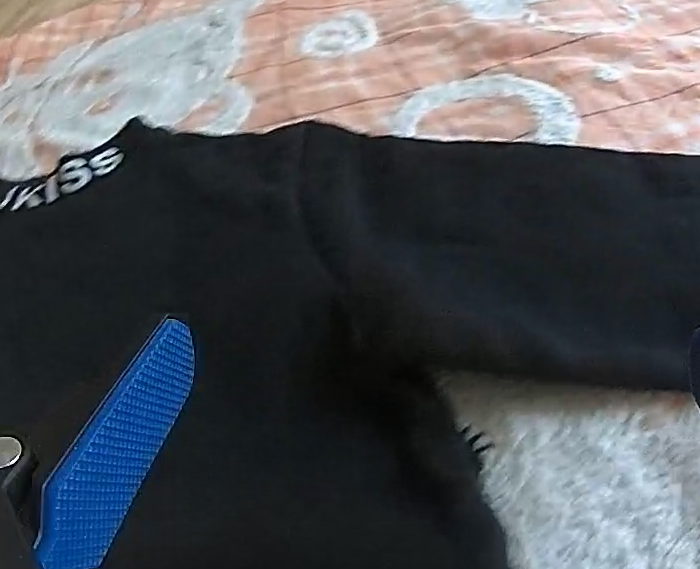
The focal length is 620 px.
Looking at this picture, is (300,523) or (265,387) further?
(265,387)

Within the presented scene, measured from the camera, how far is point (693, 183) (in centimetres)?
25.0

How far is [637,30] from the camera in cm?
35.4

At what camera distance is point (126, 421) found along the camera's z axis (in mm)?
93

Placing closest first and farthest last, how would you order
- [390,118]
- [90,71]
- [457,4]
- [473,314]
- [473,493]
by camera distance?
[473,493]
[473,314]
[390,118]
[457,4]
[90,71]

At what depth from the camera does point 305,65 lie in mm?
413

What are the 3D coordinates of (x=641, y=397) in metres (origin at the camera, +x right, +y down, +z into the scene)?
(0.100, 0.044, 0.197)

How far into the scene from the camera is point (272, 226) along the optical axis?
0.283 m

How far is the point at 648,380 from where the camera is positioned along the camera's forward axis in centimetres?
19.4

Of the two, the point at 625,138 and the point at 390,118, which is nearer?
the point at 625,138

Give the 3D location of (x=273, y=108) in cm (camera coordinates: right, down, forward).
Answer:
(-5.1, -11.2, 38.6)

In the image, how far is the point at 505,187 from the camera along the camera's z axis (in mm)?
280

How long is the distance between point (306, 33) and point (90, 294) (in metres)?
0.268

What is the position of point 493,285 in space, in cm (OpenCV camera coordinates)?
(5.7, 0.1, 24.1)

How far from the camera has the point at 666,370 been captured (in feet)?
0.631

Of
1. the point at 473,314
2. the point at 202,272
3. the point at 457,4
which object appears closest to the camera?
the point at 473,314

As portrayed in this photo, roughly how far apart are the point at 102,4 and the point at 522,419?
0.589 m

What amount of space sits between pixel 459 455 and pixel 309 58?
0.316 m

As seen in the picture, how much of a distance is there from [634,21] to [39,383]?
425mm

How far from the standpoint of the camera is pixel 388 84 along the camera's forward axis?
1.238 feet

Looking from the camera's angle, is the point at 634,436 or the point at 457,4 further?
the point at 457,4

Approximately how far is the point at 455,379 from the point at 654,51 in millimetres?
262

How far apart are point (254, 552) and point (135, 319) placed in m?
0.132
